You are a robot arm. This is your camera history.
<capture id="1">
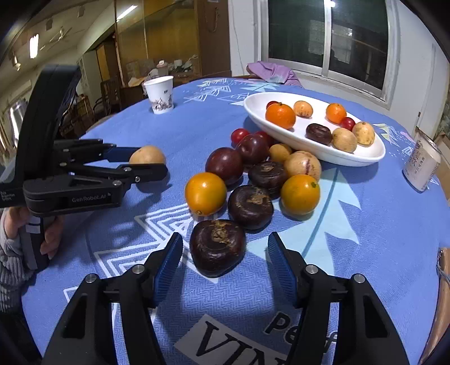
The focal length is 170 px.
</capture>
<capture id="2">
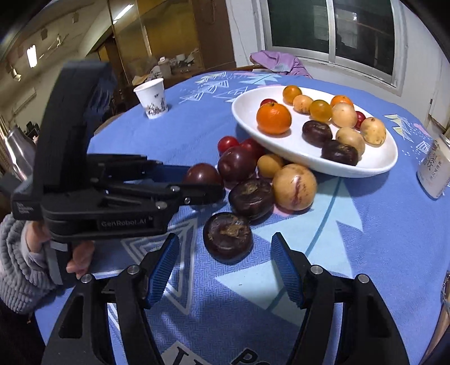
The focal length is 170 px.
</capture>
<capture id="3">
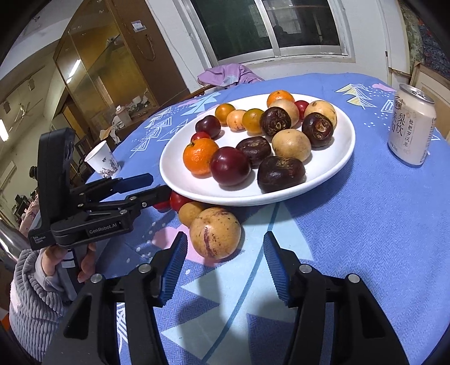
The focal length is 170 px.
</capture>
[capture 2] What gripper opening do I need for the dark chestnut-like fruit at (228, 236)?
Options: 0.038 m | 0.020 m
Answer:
0.038 m
